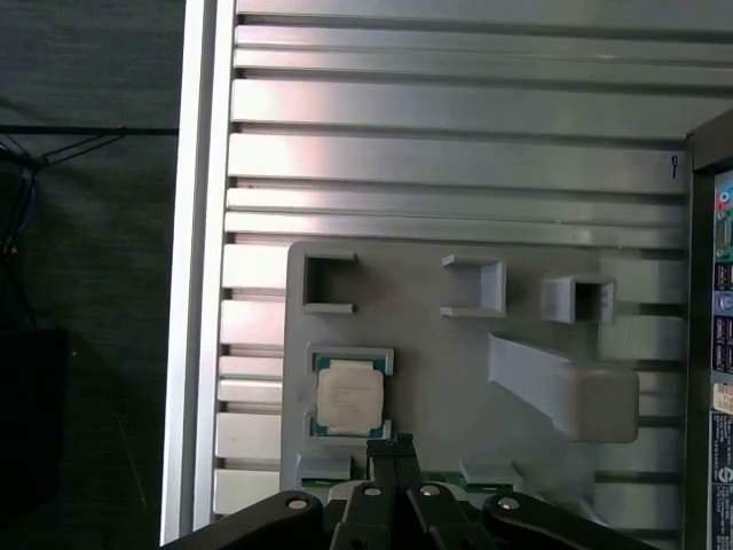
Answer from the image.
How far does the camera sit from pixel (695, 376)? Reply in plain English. As far as I can tell, pixel (695, 376) is 11.9 in from the camera.
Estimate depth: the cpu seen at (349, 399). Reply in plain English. In this image, the depth of the cpu seen at (349, 399) is roughly 11.7 in.
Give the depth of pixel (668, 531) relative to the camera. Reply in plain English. Pixel (668, 531) sits 12.5 in from the camera.
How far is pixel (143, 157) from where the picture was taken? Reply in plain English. The range from the camera to pixel (143, 157) is 46.8 in.
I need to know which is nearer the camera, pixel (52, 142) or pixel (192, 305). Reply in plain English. Looking at pixel (52, 142) and pixel (192, 305), the camera sits closer to pixel (192, 305).
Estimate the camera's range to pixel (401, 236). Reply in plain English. The distance between the camera and pixel (401, 236) comes out to 12.8 in.
